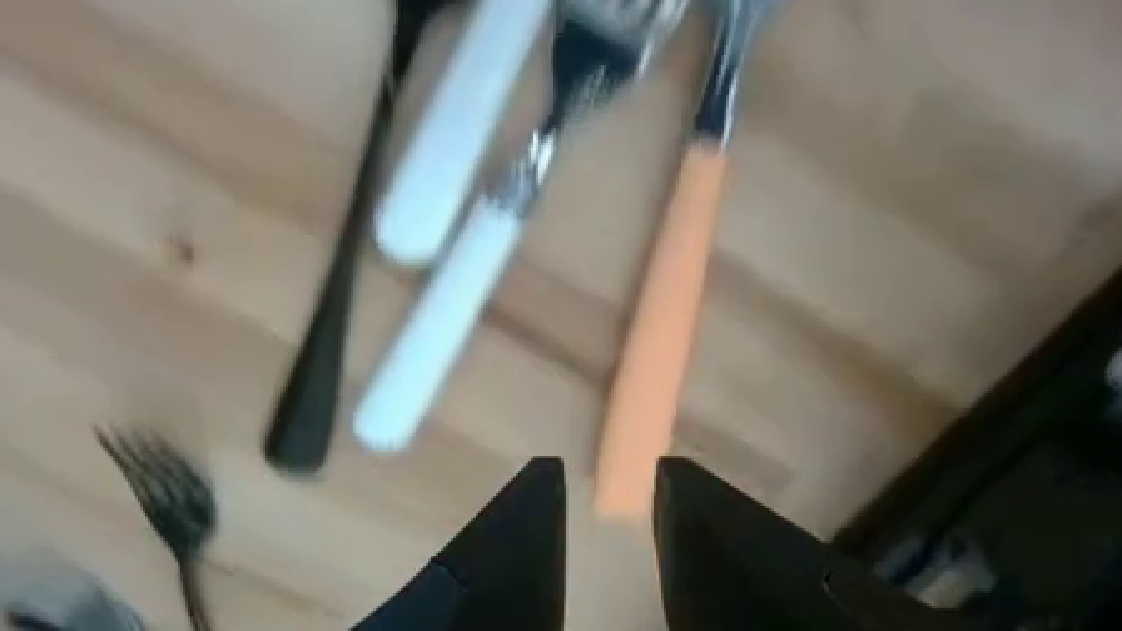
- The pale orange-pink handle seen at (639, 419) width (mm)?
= 17
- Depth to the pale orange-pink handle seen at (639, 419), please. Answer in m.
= 0.230
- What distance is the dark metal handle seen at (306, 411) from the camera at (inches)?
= 9.4
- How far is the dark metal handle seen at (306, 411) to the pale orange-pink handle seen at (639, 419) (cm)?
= 9.6
